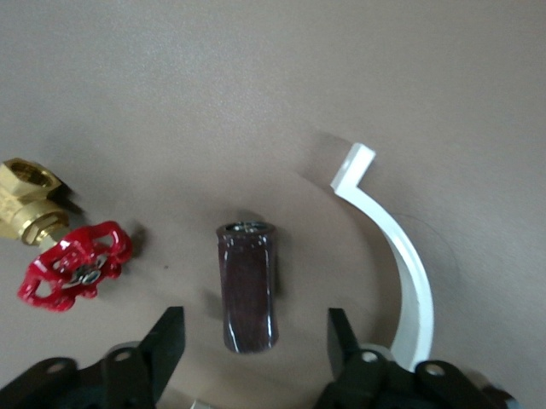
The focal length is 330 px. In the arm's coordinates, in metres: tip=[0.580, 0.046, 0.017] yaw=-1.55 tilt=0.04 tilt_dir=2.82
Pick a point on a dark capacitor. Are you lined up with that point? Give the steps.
Dark capacitor: at (247, 285)
Spot straight below the gripper: (254, 332)
Offset right in the image ≈ -0.001 m
Offset up in the image ≈ 0.027 m
Image right, in the arm's axes = (cos(yaw), sin(yaw)) = (cos(-1.55), sin(-1.55)) = (0.021, -1.000)
Image up, in the arm's axes = (-sin(yaw), cos(yaw)) = (1.000, 0.021)
Move = offset right × image right + offset up × image up = -0.001 × (0.021, -1.000) + 0.027 × (1.000, 0.021) = (0.027, 0.002) m
Goal = tip + move = (0.580, 0.046) + (0.027, 0.002) = (0.607, 0.048) m
Distance to move = √(0.027² + 0.002²) = 0.027 m
Lined up (within 0.02 m)? 0.027 ≥ 0.02, so no
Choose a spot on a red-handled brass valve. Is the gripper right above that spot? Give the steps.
Red-handled brass valve: at (72, 268)
Spot straight below the gripper: (254, 332)
Offset right in the image ≈ -0.076 m
Offset up in the image ≈ 0.041 m
Image right, in the arm's axes = (cos(yaw), sin(yaw)) = (cos(-1.55), sin(-1.55)) = (0.021, -1.000)
Image up, in the arm's axes = (-sin(yaw), cos(yaw)) = (1.000, 0.021)
Move = offset right × image right + offset up × image up = -0.076 × (0.021, -1.000) + 0.041 × (1.000, 0.021) = (0.039, 0.077) m
Goal = tip + move = (0.580, 0.046) + (0.039, 0.077) = (0.619, 0.123) m
Distance to move = √(0.039² + 0.077²) = 0.086 m
Lined up (within 0.02 m)? 0.086 ≥ 0.02, so no
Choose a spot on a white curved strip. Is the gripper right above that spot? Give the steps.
White curved strip: at (401, 256)
Spot straight below the gripper: (254, 332)
Offset right in the image ≈ 0.073 m
Offset up in the image ≈ 0.037 m
Image right, in the arm's axes = (cos(yaw), sin(yaw)) = (cos(-1.55), sin(-1.55)) = (0.021, -1.000)
Image up, in the arm's axes = (-sin(yaw), cos(yaw)) = (1.000, 0.021)
Move = offset right × image right + offset up × image up = 0.073 × (0.021, -1.000) + 0.037 × (1.000, 0.021) = (0.039, -0.072) m
Goal = tip + move = (0.580, 0.046) + (0.039, -0.072) = (0.619, -0.026) m
Distance to move = √(0.039² + (-0.072)²) = 0.082 m
Lined up (within 0.02 m)? 0.082 ≥ 0.02, so no
